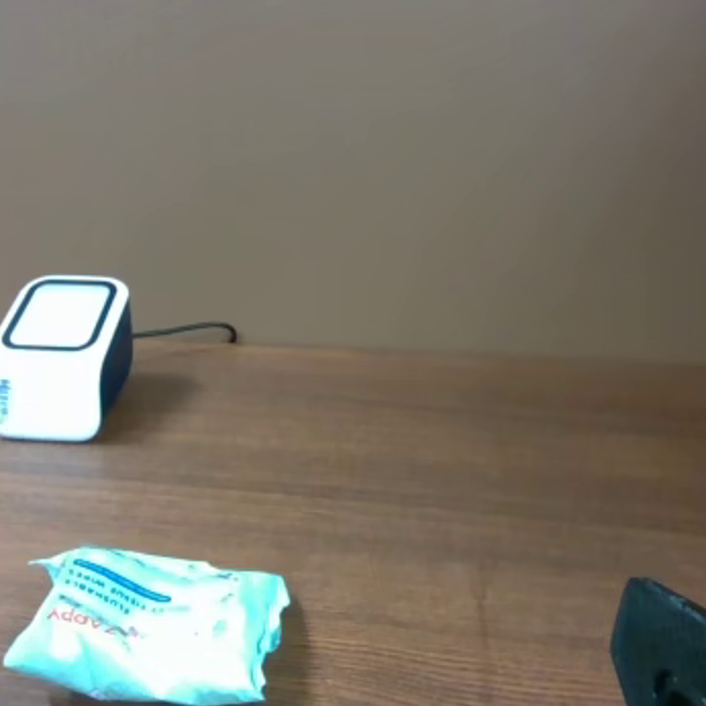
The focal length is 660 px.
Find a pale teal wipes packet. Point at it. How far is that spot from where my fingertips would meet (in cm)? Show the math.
Where the fingertips would meet: pixel (294, 608), depth ≈ 9.5 cm
Pale teal wipes packet: pixel (154, 629), depth ≈ 28.7 cm
Ahead = object depth - fingertip depth = 28.7 - 9.5 = 19.2 cm
Right of the fingertips ≈ -6.1 cm
Down from the fingertips ≈ 8.0 cm
Straight-line distance = √(ahead² + right² + down²) = √(19.2² + (-6.1)² + 8.0²) = 21.7 cm
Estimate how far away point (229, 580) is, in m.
0.314
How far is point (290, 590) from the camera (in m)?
0.349
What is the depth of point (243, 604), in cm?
29.8
